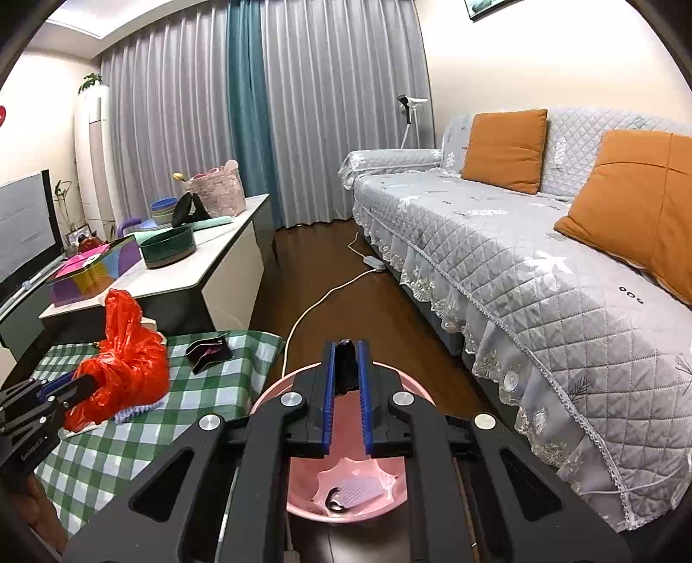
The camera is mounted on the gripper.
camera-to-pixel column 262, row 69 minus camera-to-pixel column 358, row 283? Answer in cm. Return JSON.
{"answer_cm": 35.5}

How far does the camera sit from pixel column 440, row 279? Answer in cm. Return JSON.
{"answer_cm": 66.6}

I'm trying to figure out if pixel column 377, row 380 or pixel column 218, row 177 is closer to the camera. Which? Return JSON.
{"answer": "pixel column 377, row 380"}

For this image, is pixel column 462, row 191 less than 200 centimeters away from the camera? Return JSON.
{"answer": true}

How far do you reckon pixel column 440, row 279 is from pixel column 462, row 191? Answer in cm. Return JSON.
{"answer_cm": 46.6}

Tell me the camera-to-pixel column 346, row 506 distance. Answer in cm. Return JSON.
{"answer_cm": 38.1}

